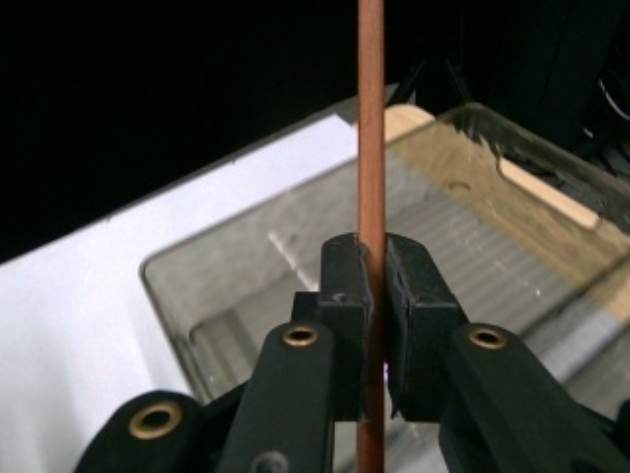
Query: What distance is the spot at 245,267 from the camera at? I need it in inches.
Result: It's about 11.5 inches away.
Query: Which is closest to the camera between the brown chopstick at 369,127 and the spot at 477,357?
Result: The closer one is the spot at 477,357.
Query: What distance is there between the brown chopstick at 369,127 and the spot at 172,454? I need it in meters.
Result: The distance is about 0.075 meters.
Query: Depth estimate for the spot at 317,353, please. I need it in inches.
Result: I'd say 2.5 inches.
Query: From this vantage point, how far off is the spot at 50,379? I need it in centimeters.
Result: Roughly 28.5 centimeters from the viewpoint.
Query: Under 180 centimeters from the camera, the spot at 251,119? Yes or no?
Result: Yes
